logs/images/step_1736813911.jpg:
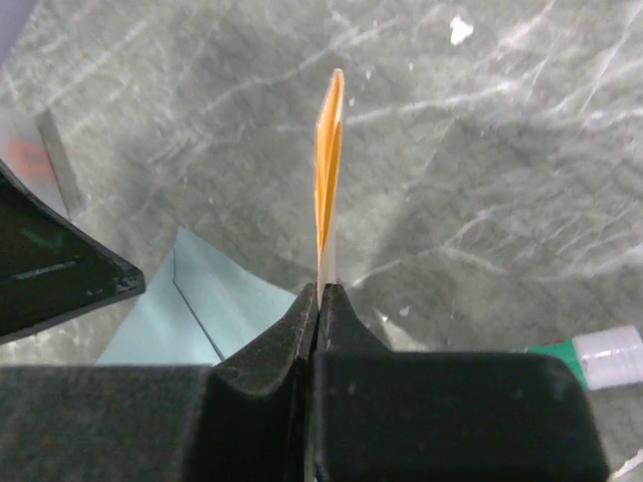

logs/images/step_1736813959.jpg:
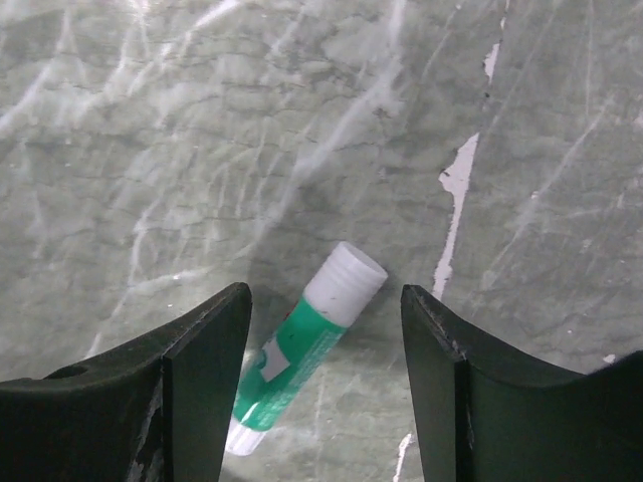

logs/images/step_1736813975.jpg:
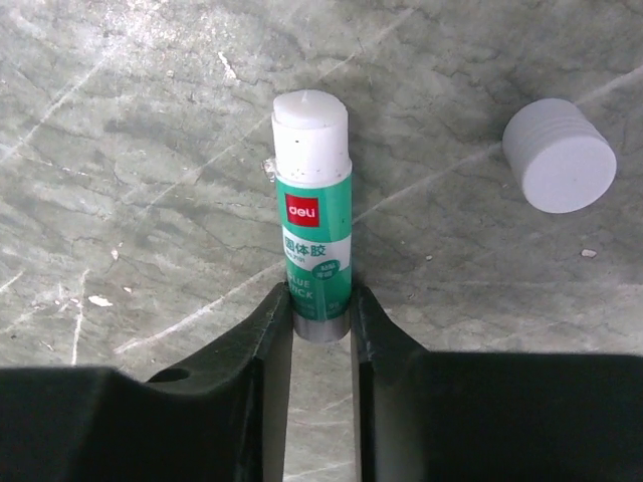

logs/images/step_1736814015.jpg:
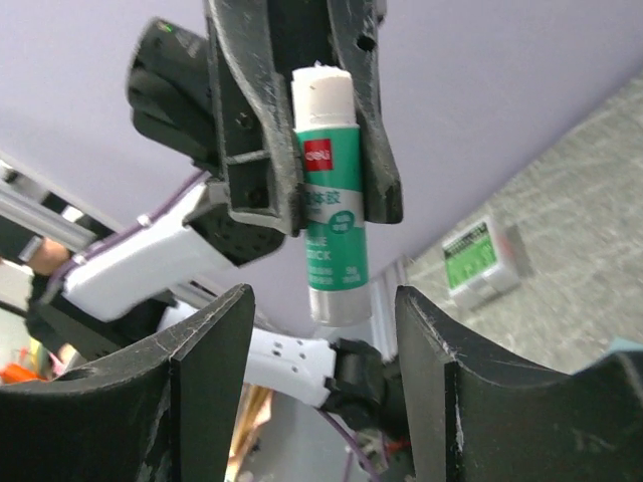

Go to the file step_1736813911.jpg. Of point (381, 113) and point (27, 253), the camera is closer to point (27, 253).
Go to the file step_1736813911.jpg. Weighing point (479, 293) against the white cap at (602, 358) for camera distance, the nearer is the white cap at (602, 358).
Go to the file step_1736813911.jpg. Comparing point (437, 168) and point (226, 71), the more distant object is point (226, 71).
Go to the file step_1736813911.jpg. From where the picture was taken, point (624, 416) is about 16.1 cm away.
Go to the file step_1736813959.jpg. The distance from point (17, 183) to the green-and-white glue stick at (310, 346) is 11.6 cm.
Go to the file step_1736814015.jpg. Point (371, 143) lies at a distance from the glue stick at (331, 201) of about 2.2 cm.
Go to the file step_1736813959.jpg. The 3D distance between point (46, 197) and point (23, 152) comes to 1.7 cm.
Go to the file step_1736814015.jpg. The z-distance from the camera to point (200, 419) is 9.4 cm.
